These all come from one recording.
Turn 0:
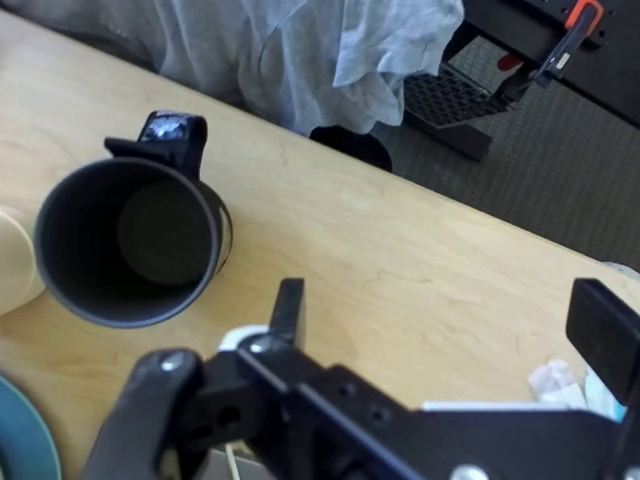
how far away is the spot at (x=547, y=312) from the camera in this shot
52.0 cm.

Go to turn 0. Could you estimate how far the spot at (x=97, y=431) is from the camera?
47.0 cm.

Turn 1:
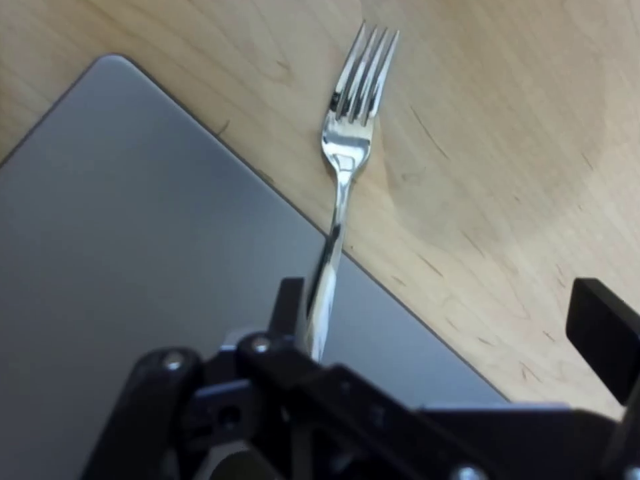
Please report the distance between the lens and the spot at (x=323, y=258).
22.9 cm.

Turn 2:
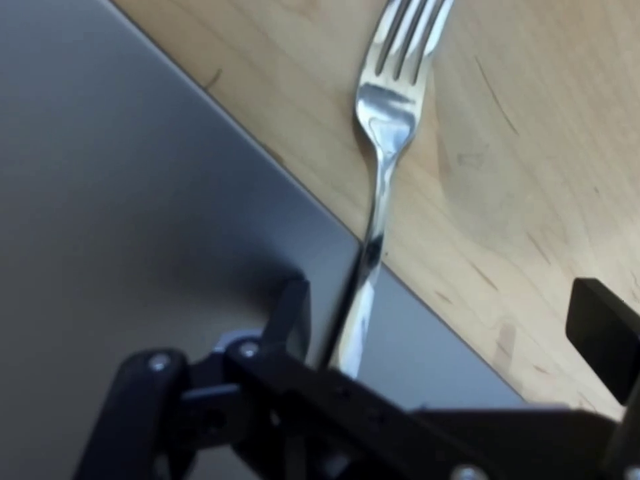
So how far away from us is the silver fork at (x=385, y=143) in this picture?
16.2 cm.

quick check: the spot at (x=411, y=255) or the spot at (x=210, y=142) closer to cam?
The spot at (x=210, y=142).

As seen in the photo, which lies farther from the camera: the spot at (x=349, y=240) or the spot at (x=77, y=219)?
The spot at (x=349, y=240).

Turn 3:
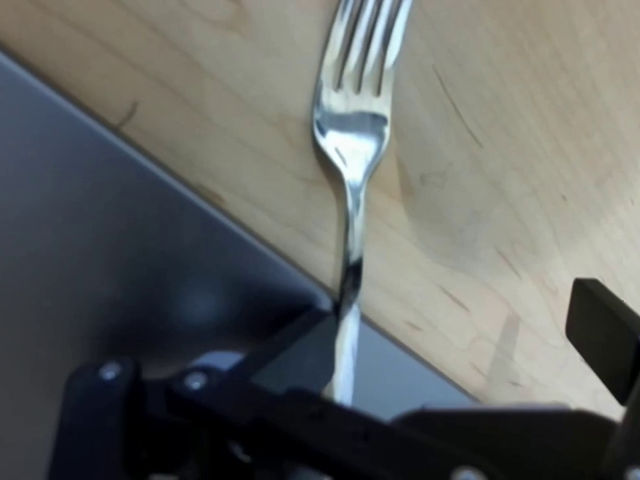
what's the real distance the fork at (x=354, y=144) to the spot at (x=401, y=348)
7.1 cm.

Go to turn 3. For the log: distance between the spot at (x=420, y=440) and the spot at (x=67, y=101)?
9.2 cm.

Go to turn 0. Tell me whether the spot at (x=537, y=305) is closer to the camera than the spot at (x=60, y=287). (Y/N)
N.

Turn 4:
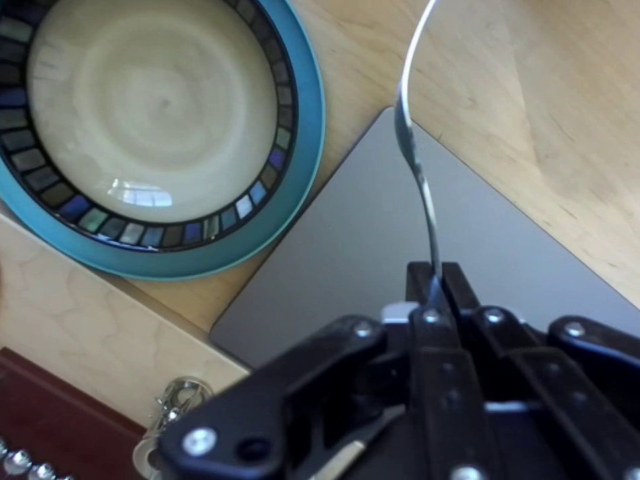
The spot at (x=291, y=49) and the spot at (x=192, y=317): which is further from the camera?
The spot at (x=192, y=317).

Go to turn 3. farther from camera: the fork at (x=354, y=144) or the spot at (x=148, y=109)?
The fork at (x=354, y=144).

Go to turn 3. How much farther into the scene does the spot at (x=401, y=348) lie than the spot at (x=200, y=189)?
3.2 cm.

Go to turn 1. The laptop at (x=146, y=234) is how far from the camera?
20.7 cm.

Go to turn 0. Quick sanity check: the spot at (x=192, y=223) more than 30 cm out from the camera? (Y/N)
Y.

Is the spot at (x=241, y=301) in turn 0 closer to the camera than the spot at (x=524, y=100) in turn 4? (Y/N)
N.

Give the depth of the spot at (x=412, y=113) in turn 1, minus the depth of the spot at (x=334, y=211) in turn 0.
-25.9 cm.

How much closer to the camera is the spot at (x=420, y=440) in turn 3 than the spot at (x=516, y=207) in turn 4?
31.1 cm.

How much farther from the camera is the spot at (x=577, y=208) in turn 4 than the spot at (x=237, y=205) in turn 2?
25.5 cm.

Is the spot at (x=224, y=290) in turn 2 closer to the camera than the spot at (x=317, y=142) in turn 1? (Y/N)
Y.

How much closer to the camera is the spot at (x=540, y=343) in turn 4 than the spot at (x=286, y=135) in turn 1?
10.7 cm.

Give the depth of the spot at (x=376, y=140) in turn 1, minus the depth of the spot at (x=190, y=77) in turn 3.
10.9 cm.

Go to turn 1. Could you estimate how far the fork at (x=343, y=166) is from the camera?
22.9 cm.

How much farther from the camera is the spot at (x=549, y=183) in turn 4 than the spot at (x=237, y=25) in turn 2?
25.1 cm.

